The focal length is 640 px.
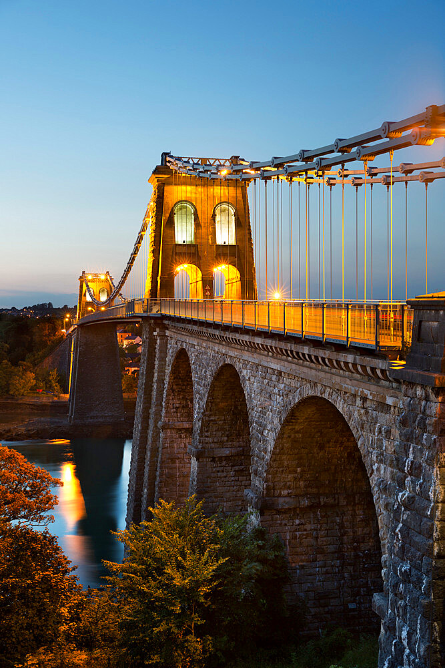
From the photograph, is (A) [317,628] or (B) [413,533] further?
(A) [317,628]

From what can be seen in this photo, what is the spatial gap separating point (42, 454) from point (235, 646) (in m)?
40.0

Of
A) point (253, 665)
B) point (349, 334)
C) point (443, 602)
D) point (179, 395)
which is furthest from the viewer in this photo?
point (179, 395)

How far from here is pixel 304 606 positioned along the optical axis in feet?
49.8

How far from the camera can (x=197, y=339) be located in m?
23.1

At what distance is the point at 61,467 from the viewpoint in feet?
152

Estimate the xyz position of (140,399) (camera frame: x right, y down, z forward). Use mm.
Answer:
(-4150, 3323, 32312)

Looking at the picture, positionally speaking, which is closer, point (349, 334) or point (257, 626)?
point (349, 334)

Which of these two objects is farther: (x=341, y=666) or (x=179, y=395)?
(x=179, y=395)

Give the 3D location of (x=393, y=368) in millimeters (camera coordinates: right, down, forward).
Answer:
(2343, 471, 8766)

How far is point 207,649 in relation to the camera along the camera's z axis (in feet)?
42.8

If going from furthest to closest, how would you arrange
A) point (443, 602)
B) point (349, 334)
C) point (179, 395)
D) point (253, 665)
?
point (179, 395) → point (253, 665) → point (349, 334) → point (443, 602)

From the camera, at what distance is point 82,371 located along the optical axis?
6384 cm

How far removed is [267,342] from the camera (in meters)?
14.4

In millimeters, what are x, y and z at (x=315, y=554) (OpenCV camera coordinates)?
(2280, 5405, 15711)

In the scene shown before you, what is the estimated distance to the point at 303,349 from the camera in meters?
12.2

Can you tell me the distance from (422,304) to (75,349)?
64.7m

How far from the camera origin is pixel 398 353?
904 cm

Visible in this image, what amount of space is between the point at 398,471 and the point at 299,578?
7647 millimetres

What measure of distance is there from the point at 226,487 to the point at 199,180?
23.1 meters

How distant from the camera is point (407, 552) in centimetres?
845

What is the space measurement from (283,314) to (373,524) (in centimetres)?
629

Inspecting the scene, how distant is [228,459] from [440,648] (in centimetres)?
1481
